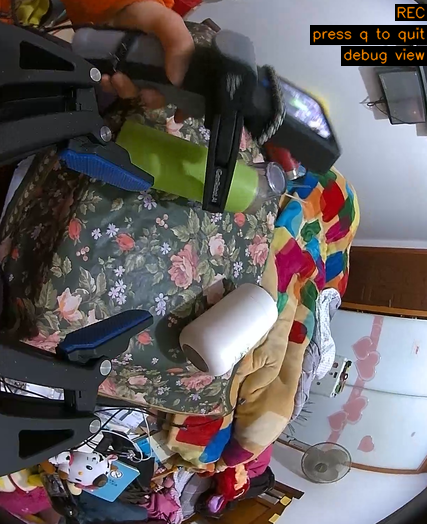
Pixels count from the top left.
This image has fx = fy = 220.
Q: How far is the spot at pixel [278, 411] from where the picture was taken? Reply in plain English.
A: The depth is 21 inches.
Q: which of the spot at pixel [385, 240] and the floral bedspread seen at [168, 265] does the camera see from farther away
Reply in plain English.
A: The spot at pixel [385, 240] is further away.
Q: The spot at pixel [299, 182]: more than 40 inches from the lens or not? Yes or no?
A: No.
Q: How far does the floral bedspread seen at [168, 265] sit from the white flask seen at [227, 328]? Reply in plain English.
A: Around 4 inches, point to point.
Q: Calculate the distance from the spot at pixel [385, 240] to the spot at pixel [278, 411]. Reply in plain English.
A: Straight line: 110 inches.
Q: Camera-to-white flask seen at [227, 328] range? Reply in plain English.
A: It's 10 inches away.
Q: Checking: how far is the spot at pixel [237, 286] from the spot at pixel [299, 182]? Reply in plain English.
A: About 21 inches.
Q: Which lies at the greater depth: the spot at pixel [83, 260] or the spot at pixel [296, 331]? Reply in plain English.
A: It would be the spot at pixel [296, 331].
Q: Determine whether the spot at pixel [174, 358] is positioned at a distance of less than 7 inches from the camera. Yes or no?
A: No.
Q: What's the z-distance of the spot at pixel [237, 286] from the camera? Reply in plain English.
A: 15 inches, roughly.
